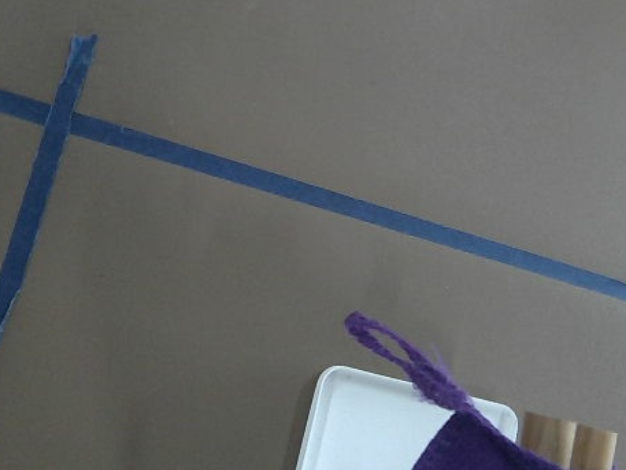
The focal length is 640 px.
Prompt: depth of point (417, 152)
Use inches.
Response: About 13.0 inches.

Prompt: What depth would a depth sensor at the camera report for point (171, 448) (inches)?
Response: About 11.1 inches.

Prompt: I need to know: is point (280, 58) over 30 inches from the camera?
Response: No.

